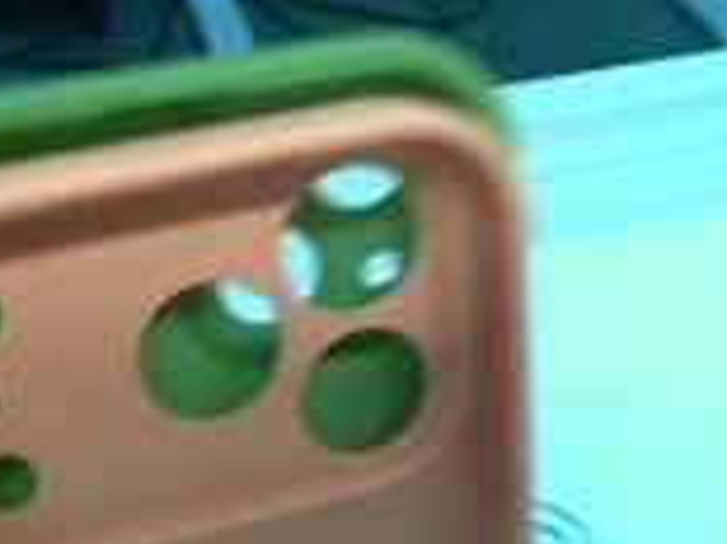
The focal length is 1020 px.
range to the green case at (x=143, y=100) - 3.9 inches
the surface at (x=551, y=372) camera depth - 10.7 inches
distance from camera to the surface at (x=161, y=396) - 4.2 inches
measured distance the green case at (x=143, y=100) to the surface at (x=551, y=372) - 7.5 inches
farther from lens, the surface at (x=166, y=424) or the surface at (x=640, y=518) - the surface at (x=640, y=518)
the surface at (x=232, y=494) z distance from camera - 4.4 inches
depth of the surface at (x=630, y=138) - 14.9 inches
